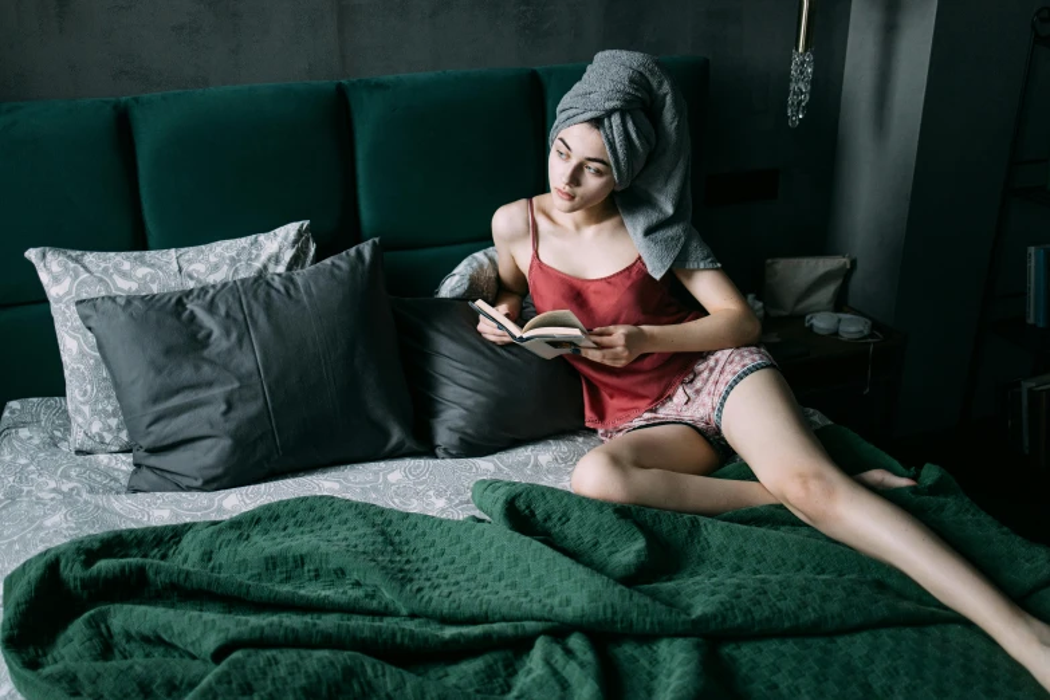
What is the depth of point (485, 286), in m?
2.242
